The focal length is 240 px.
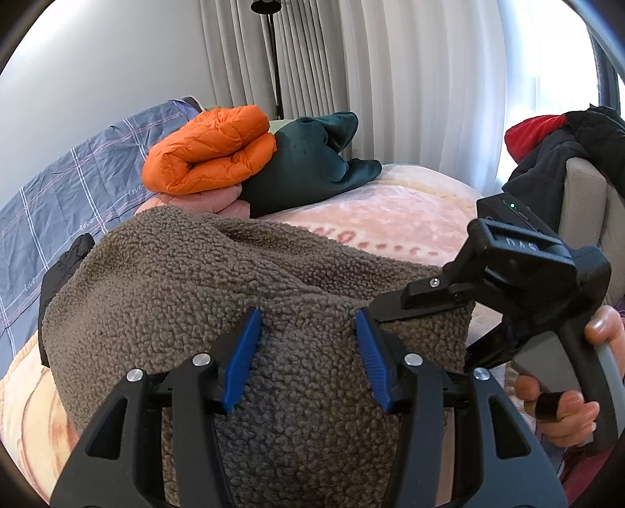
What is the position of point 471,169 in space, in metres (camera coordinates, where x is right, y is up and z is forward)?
(0.615, 0.328, 0.728)

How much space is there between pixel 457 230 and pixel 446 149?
68.5 centimetres

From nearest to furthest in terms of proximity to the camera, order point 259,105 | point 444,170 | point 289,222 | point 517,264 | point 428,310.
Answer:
point 517,264 < point 428,310 < point 289,222 < point 444,170 < point 259,105

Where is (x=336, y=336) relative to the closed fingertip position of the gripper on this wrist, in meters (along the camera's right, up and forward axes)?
(0.013, -0.005, -0.016)

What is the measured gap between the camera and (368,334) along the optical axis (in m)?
0.095

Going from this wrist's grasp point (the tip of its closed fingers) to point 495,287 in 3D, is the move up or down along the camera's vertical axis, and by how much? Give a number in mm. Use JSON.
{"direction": "up", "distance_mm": 21}

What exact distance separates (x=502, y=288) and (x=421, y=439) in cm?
7.7

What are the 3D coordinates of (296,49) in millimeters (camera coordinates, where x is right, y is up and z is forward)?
(-66, 996, 848)

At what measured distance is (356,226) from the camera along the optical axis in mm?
331

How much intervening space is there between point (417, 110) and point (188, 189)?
0.919 m

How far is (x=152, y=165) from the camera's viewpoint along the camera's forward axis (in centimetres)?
28.6

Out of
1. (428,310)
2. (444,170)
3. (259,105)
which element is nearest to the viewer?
(428,310)

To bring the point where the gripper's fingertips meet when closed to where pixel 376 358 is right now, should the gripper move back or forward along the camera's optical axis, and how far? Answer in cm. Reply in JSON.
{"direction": "back", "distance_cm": 4.9}

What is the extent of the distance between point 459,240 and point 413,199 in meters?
0.130

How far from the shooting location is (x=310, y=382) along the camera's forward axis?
0.318 ft

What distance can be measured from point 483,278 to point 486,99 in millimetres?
899

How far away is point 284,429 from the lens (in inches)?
3.21

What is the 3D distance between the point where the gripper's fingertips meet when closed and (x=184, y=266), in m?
0.082

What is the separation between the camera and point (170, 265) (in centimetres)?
13.6

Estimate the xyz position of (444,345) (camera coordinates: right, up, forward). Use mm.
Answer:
(66, -44, 100)

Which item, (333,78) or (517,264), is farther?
(333,78)

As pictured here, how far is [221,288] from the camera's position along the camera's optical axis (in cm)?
12.9

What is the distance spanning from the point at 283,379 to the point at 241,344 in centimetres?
2.7

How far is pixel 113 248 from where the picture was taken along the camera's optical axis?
0.145 m

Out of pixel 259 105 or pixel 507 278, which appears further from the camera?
pixel 259 105

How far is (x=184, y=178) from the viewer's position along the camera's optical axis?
30.3 cm

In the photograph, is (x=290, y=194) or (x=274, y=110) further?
(x=274, y=110)
